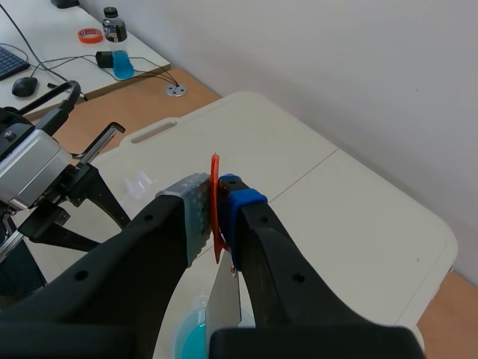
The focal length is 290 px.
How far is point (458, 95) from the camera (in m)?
0.524
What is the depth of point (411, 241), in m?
0.492
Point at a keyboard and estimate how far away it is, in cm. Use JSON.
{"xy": [12, 63], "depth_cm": 100.5}
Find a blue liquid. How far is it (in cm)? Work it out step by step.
Pixel: (123, 70)
Endpoints: (122, 51), (124, 78)
Size in the image = sqrt((124 - 122)^2 + (78 - 51)^2) = 27 px
Actual size ≈ 9.2 cm
Depth = focal length * actual size / size in the image = 290 * 9.2 / 27 = 98.8 cm
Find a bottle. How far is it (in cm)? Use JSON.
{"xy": [113, 25], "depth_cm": 90.5}
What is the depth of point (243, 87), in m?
0.940
